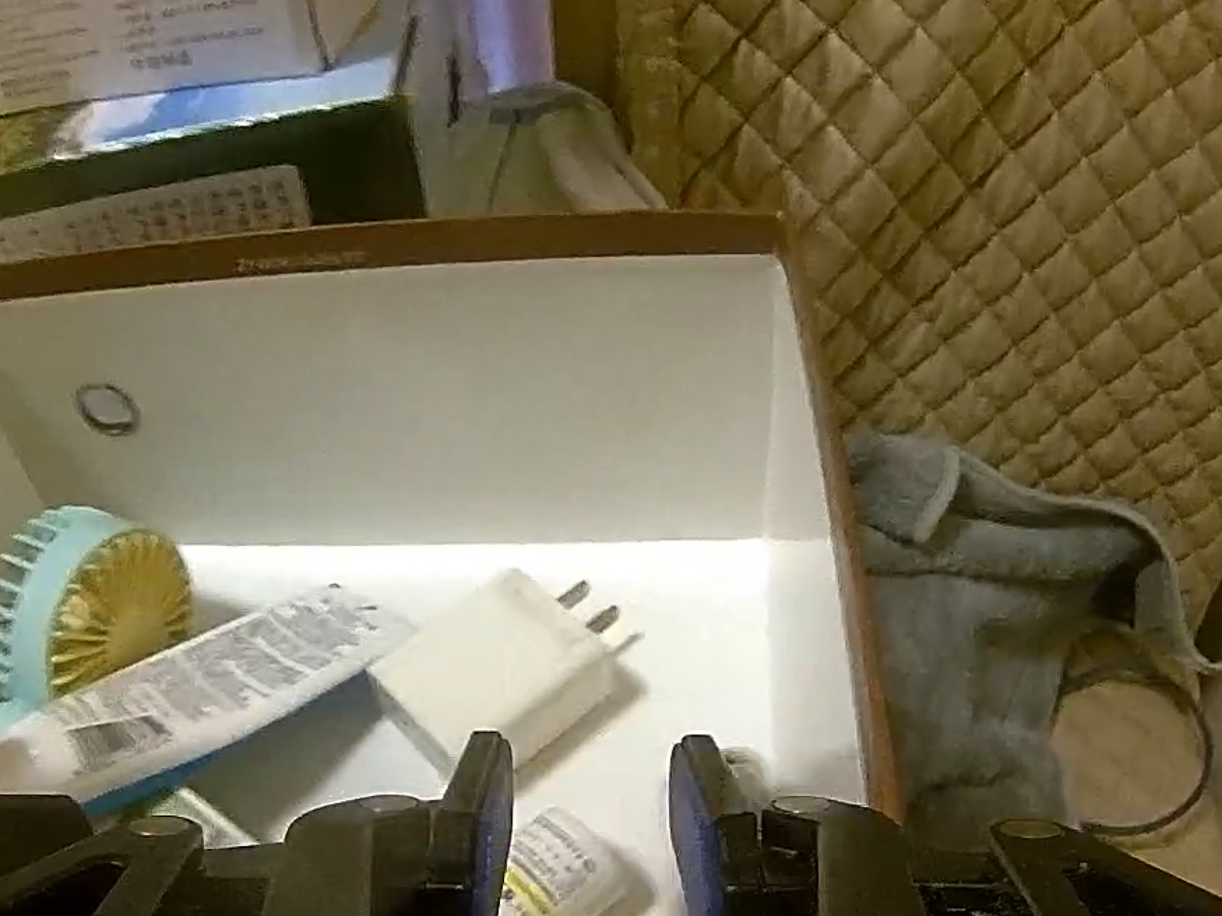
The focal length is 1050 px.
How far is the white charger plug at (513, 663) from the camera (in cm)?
27.2
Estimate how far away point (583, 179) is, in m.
0.458
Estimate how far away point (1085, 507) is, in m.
0.536
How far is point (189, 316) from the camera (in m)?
0.262
